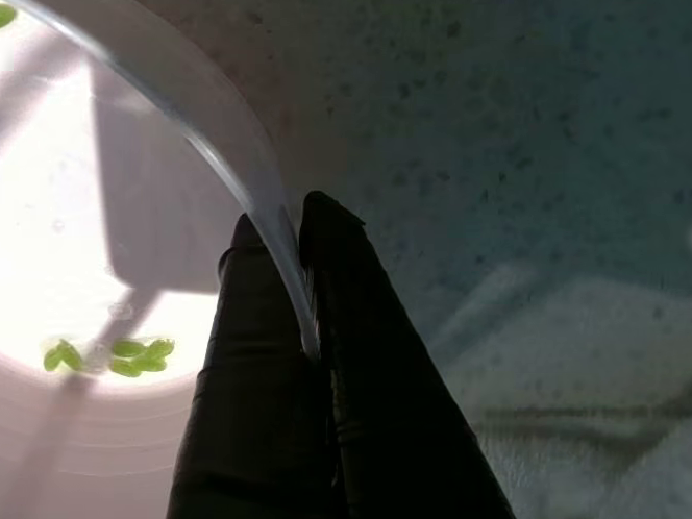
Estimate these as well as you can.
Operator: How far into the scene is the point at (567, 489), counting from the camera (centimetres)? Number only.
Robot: 15.7
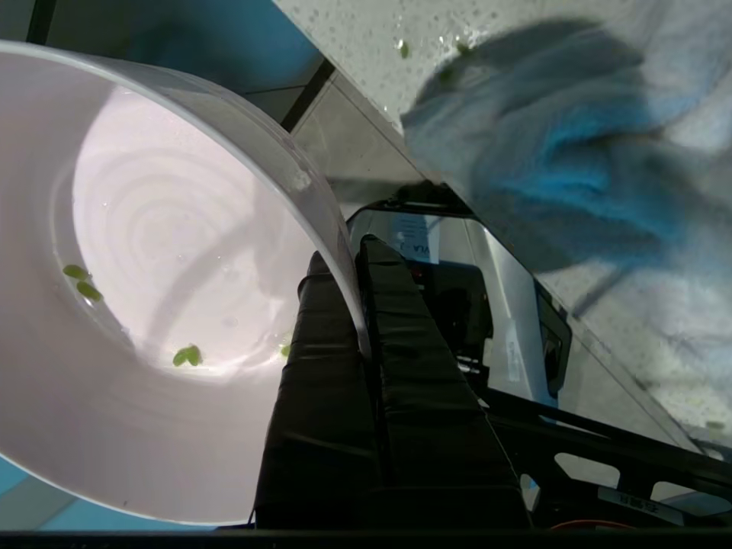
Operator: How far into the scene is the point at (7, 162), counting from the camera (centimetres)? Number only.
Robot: 12.4
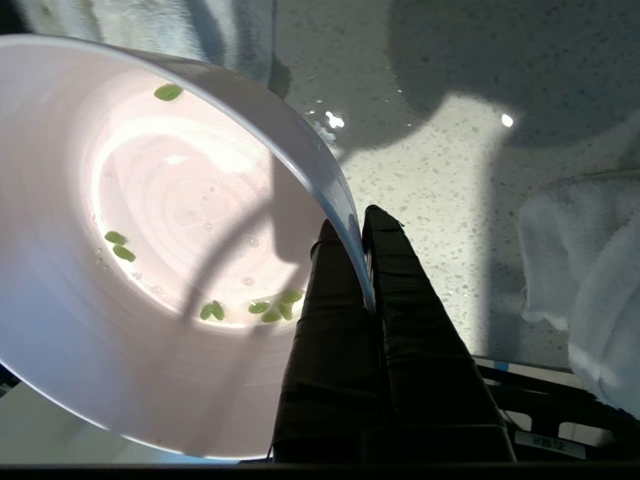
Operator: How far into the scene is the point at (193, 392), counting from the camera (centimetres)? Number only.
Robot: 16.4
